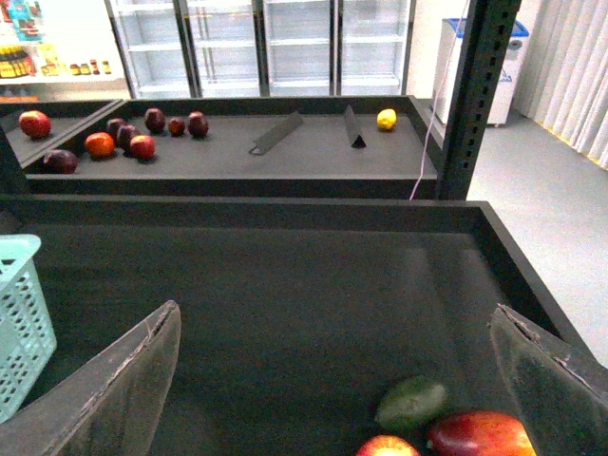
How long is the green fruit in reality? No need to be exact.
About 10 cm.
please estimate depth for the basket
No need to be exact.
About 47 cm.
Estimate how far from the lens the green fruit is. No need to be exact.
About 46 cm.
